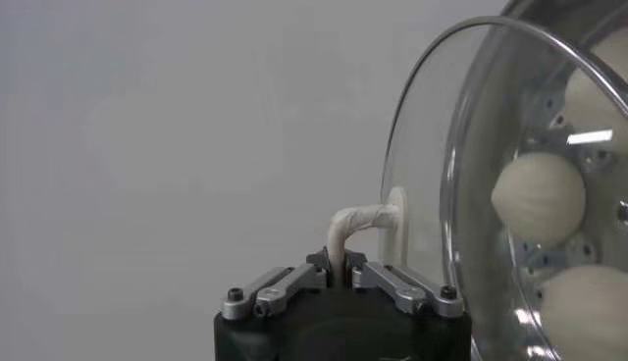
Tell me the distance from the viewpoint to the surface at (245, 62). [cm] Approximately 50.6 centimeters.
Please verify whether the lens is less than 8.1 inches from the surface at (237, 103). Nope.
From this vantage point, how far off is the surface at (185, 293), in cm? I'd say 51.5 centimeters.
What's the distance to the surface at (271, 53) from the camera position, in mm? The depth is 506 millimeters.
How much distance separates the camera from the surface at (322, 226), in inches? Its depth is about 20.3 inches.
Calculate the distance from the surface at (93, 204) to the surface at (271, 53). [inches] I'd say 14.7 inches.
